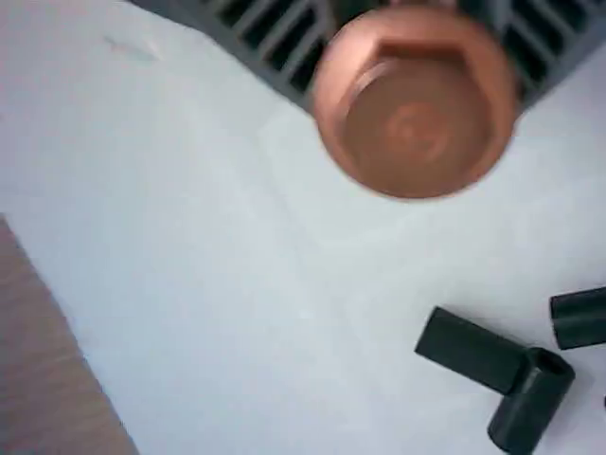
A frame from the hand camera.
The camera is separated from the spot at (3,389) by 22.2 cm.
